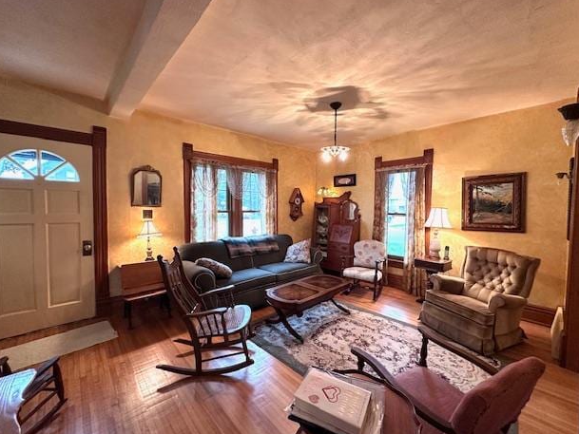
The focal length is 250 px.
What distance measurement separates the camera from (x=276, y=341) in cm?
272

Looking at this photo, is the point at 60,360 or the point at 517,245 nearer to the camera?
the point at 60,360

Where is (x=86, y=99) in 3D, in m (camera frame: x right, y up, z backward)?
(-2.48, 1.45, -3.09)

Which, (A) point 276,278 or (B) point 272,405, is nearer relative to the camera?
(B) point 272,405

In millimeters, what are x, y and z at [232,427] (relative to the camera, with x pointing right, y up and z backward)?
(-376, -1394, -1667)

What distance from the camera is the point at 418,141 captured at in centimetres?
418

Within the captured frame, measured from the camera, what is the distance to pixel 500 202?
134 inches

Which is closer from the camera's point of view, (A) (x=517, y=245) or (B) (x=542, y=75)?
(B) (x=542, y=75)

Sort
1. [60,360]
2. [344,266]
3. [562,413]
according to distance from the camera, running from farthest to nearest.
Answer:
[344,266] → [60,360] → [562,413]

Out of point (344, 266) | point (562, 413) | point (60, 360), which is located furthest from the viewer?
point (344, 266)

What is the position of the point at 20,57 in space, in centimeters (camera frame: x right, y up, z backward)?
(-239, 142, -224)

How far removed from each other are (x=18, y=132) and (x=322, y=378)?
12.5 ft

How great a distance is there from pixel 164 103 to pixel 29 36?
1332mm

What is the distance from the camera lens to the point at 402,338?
2.78 m

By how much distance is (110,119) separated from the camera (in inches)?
128

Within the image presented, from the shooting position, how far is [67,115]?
9.75 feet

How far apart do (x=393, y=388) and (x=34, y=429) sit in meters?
2.21

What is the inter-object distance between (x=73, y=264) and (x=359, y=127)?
174 inches

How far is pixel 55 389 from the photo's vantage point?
1.82 meters

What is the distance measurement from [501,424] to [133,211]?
4009 millimetres

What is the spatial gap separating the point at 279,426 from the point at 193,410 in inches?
24.7

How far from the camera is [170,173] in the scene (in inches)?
148

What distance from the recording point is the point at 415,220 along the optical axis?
13.7 ft
